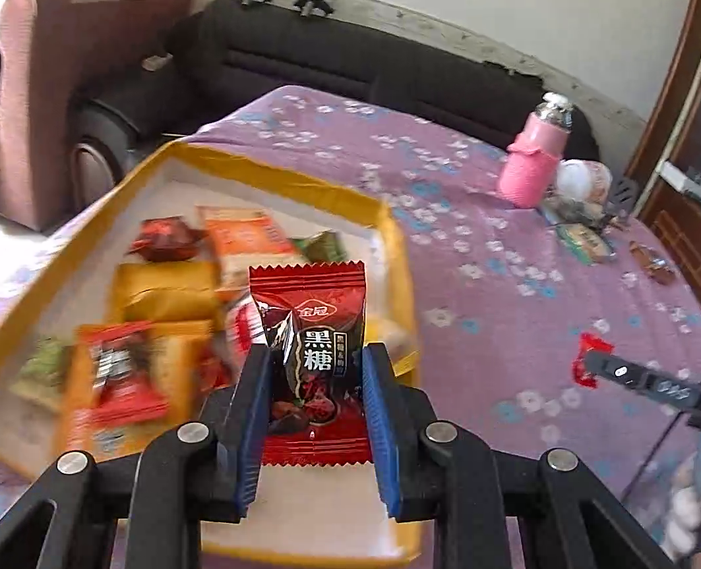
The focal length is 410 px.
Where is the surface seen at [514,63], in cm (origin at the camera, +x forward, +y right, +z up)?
(154.7, 77.0, 98.1)

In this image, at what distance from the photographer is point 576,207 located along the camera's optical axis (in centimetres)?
59.9

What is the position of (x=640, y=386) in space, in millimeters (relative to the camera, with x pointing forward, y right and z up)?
(205, 185, -68)

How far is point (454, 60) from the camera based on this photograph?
4.847ft

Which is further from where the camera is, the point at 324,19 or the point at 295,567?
the point at 324,19

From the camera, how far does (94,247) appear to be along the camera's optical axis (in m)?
0.25

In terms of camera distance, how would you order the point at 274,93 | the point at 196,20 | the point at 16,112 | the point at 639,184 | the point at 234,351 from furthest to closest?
the point at 639,184 → the point at 196,20 → the point at 16,112 → the point at 274,93 → the point at 234,351

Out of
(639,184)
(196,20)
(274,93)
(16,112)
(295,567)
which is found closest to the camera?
(295,567)

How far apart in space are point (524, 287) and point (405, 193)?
0.605 feet

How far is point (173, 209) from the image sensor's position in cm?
32.8

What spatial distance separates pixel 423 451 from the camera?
0.08 m

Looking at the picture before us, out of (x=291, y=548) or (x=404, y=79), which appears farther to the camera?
(x=404, y=79)

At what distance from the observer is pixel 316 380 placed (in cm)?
11.4

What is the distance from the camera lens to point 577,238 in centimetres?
55.0

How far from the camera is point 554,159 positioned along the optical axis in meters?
0.55

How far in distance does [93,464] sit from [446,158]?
2.270 feet

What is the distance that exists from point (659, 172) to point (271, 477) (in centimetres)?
172.3

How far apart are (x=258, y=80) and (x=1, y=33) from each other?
100.1cm

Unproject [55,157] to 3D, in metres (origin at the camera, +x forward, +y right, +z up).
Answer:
(1.097, -1.026, 0.428)

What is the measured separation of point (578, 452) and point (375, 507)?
0.603 feet

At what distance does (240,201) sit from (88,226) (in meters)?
0.16

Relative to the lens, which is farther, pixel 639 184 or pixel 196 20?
pixel 639 184

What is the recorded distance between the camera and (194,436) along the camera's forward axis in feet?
0.25
